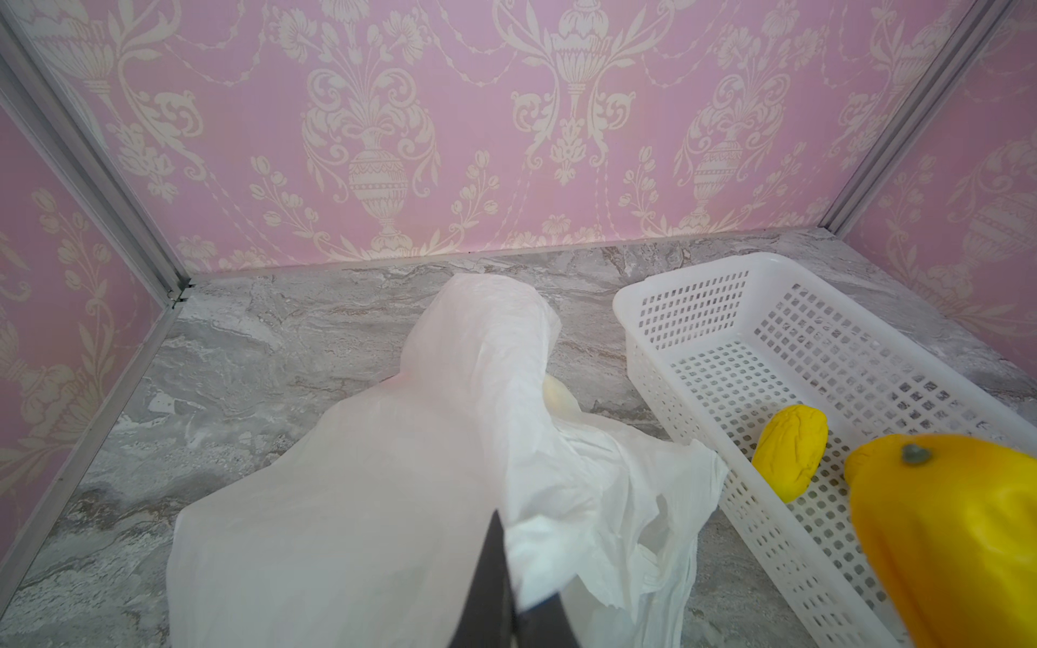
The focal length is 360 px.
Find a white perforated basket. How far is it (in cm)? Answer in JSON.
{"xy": [747, 338], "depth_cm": 49.2}
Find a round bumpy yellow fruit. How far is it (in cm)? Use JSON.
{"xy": [790, 449], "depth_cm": 33.8}
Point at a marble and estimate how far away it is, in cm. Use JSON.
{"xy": [286, 341], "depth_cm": 46.2}
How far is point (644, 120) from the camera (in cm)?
54.4
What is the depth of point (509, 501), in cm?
8.2
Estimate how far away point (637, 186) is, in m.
0.615
